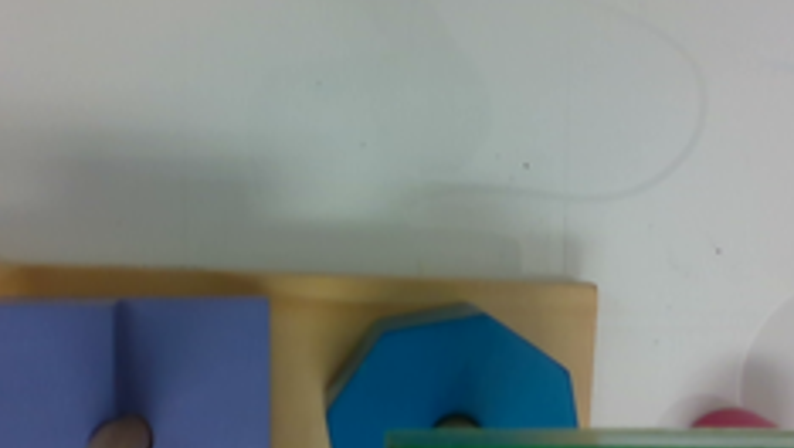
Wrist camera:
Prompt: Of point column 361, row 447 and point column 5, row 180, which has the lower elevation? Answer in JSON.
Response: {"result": "point column 5, row 180"}

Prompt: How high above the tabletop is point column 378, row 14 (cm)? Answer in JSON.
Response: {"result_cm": 0.0}

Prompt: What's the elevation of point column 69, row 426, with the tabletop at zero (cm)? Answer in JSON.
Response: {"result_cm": 5.4}

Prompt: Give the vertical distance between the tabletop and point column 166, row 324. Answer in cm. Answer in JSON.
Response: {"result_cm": 4.5}

